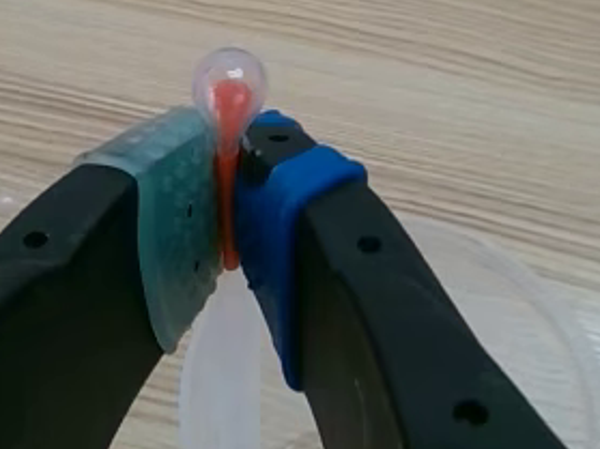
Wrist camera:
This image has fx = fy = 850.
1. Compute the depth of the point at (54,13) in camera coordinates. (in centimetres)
Estimated at 34.2 centimetres.
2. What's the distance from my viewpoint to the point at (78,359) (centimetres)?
Its depth is about 9.1 centimetres.
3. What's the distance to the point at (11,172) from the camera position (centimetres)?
Around 29.5 centimetres.
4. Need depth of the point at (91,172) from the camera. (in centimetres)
Maybe 10.2 centimetres.
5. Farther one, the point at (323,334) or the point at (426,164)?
Looks like the point at (426,164).
